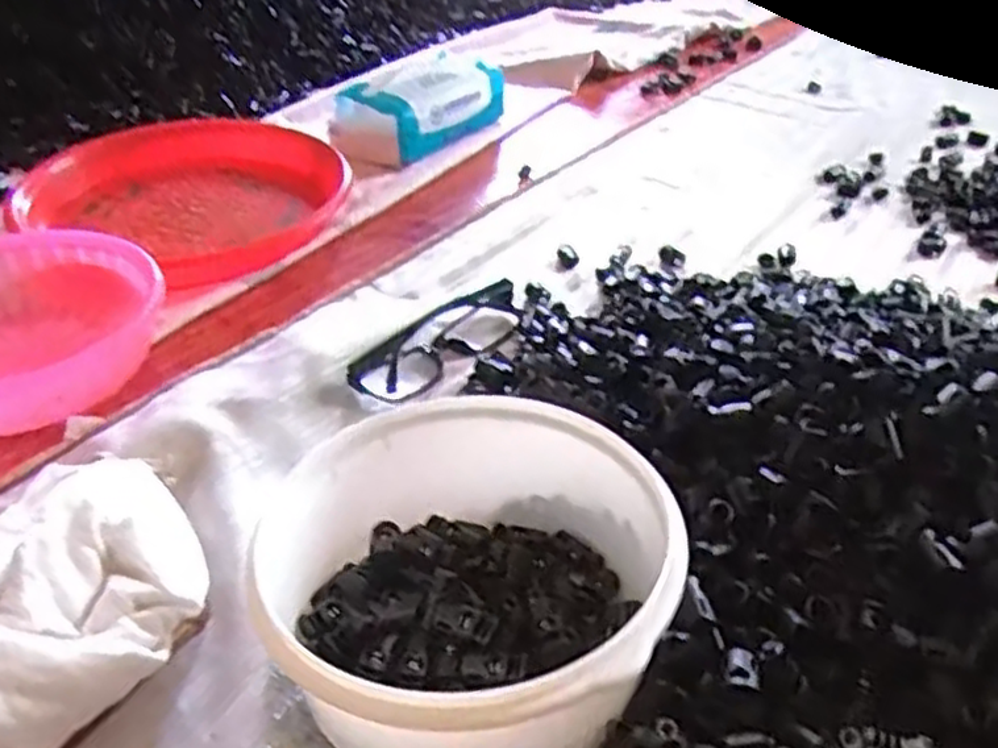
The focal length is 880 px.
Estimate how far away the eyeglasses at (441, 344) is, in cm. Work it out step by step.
Edge pixels: (348, 385), (513, 288)
Actual span ≈ 12.1 cm
Apparent span = √((513 − 348)² + (385 − 288)²) = 191 px
Depth = focal length × actual span ÷ apparent span = 880 × 12.1 ÷ 191 = 55.7 cm
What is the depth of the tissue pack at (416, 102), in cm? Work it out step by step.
Edge pixels: (331, 142), (504, 78)
Actual span ≈ 17.6 cm
Apparent span = √((504 − 331)² + (142 − 78)²) = 184 px
Depth = focal length × actual span ÷ apparent span = 880 × 17.6 ÷ 184 = 84.2 cm
